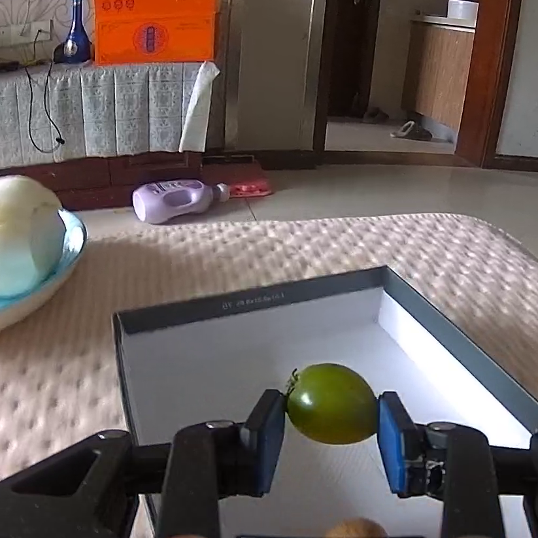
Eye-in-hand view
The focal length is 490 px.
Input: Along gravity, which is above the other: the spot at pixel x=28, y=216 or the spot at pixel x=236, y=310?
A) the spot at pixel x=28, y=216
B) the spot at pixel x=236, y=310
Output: A
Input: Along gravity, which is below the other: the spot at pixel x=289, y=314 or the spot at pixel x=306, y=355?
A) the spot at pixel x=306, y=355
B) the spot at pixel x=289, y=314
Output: A
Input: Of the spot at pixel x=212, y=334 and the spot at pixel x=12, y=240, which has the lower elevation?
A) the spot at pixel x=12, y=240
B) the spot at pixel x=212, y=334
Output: B
